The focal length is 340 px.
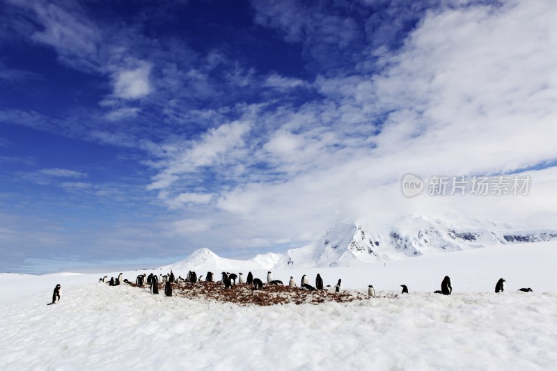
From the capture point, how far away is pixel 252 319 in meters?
15.5

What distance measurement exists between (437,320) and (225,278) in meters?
17.8

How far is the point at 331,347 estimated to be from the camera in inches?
448

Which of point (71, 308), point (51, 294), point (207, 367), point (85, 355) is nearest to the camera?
point (207, 367)

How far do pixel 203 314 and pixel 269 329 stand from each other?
460 centimetres

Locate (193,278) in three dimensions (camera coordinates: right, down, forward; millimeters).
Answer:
(-7994, 8744, 31719)

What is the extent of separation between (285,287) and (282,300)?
5.44 metres

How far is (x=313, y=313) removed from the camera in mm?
15367

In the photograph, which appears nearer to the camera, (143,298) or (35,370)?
(35,370)

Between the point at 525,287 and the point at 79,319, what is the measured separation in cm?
3841

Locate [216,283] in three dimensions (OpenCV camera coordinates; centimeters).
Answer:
(-529, 844, 2908)

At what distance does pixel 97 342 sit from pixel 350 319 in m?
10.8

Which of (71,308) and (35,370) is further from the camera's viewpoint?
(71,308)

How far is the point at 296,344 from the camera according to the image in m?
11.8

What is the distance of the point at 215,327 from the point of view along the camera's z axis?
14820 mm

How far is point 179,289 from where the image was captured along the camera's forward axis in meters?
26.0

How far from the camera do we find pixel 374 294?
70.9 ft

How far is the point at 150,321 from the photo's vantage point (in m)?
16.5

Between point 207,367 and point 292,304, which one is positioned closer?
point 207,367

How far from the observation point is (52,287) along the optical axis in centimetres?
4588

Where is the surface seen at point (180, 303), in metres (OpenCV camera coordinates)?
(-5.84, 7.02, 20.20)

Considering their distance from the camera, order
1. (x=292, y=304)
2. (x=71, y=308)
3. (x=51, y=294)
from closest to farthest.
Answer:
(x=292, y=304), (x=71, y=308), (x=51, y=294)

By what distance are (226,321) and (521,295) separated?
14023mm
